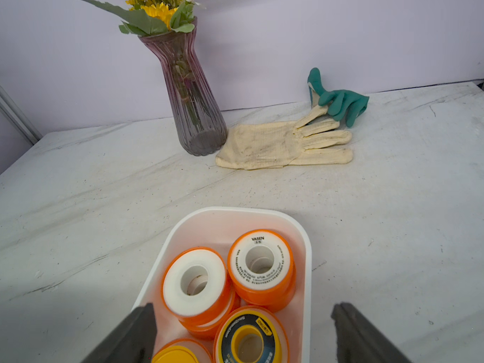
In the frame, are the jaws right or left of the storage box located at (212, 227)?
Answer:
right
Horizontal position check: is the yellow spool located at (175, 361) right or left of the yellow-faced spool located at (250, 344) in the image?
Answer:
left
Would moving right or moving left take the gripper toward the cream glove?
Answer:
right
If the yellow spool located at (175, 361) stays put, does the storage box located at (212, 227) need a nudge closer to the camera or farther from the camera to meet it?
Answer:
closer
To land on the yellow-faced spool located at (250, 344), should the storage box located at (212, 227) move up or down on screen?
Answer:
down
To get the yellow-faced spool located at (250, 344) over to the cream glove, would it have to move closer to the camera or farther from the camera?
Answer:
farther
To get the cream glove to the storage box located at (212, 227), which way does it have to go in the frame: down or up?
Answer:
down
